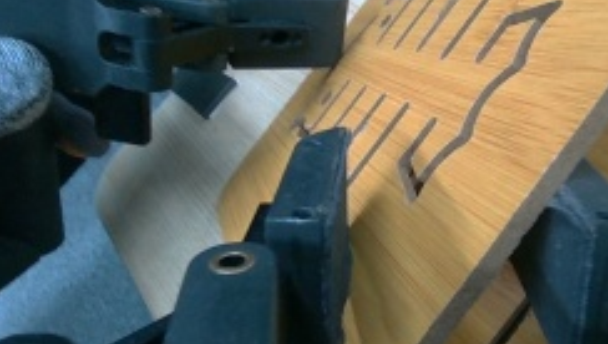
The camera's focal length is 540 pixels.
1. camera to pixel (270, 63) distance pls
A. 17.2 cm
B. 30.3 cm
A
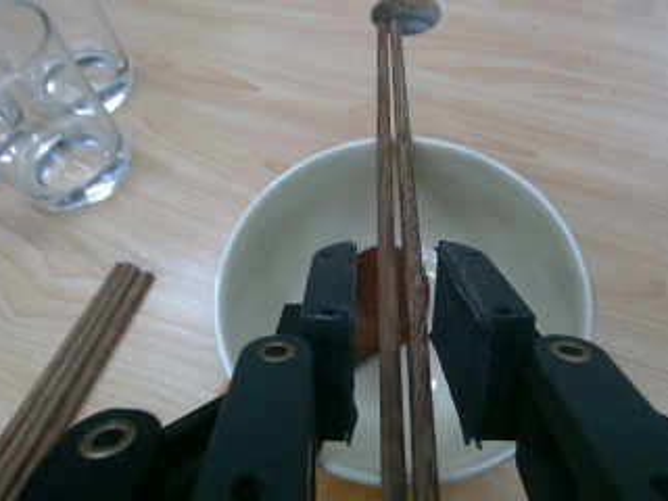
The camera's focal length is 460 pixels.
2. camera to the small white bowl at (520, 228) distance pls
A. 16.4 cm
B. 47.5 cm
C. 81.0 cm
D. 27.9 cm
A
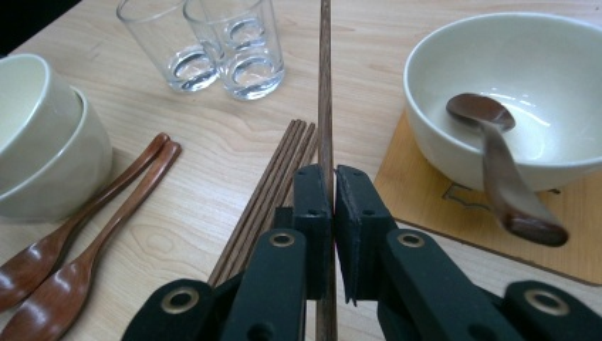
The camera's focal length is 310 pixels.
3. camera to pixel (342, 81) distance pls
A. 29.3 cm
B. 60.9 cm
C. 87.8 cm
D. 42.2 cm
A
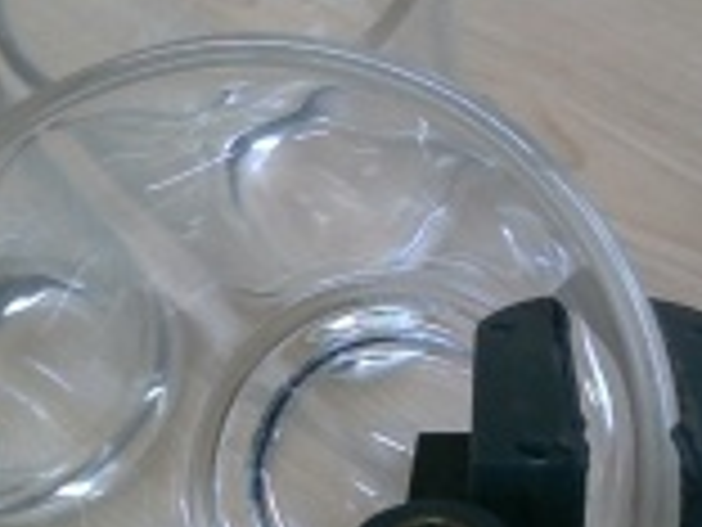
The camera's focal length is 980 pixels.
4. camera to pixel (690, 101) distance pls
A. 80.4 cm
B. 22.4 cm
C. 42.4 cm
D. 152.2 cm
B
